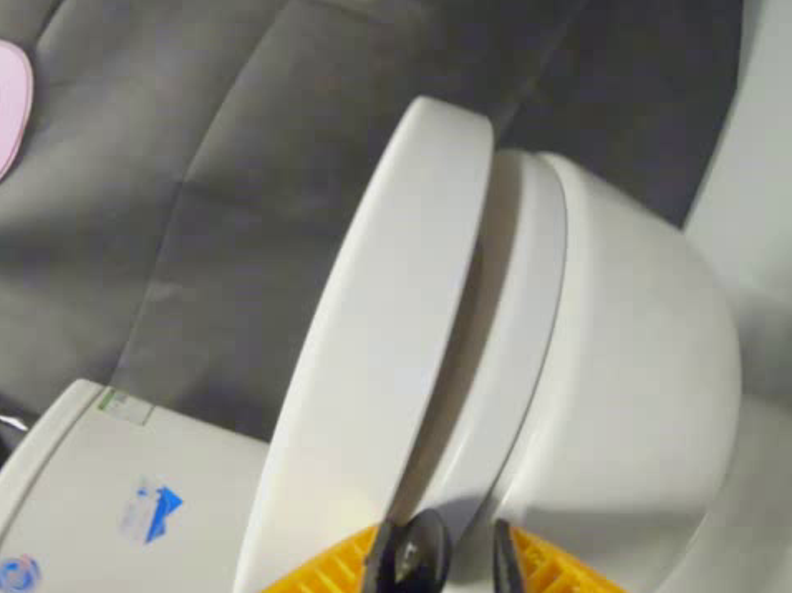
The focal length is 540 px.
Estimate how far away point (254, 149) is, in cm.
60.9
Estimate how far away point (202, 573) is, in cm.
38.0
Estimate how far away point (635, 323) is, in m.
0.180
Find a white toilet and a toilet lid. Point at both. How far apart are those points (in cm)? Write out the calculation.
White toilet: pixel (517, 378), depth ≈ 16.5 cm
Toilet lid: pixel (391, 295), depth ≈ 15.4 cm
Offset across the image ≈ 4.7 cm
Depth offset = 16.5 − 15.4 = 1.1 cm
Straight-line distance = √(offset across the image² + depth offset²) = √(4.7² + 1.1²) = 4.8 cm
